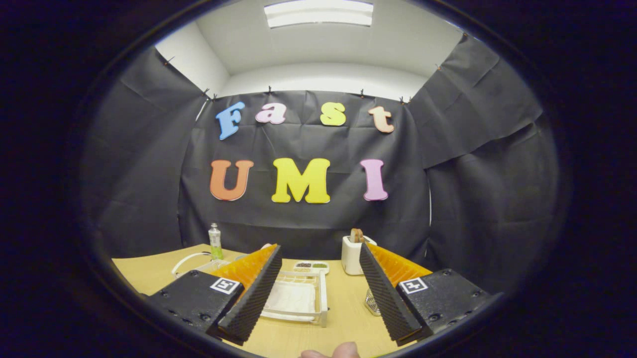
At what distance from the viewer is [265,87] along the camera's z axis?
119.4cm

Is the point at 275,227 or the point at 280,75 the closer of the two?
the point at 275,227

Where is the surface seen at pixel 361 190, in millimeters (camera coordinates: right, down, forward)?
(223, 51, 926)

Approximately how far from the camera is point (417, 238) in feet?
2.784

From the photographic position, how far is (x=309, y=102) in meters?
1.049

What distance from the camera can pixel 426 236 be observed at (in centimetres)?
85.3

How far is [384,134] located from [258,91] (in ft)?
3.917

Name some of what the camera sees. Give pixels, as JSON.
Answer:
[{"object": "worktop", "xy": [344, 303]}]

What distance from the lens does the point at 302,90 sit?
1.067m

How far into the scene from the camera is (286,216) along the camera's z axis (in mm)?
855

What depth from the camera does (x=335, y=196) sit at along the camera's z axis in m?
0.910

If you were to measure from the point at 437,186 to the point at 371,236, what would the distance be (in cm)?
56.9

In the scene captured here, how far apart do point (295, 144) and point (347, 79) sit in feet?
3.328

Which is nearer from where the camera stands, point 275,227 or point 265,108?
point 275,227

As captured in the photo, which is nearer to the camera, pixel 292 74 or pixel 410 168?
pixel 410 168

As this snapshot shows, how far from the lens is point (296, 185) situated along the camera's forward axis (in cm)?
90.3

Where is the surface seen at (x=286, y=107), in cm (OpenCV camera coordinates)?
(-26.7, -63.4, 102.2)

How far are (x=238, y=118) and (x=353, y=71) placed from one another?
129.4 centimetres
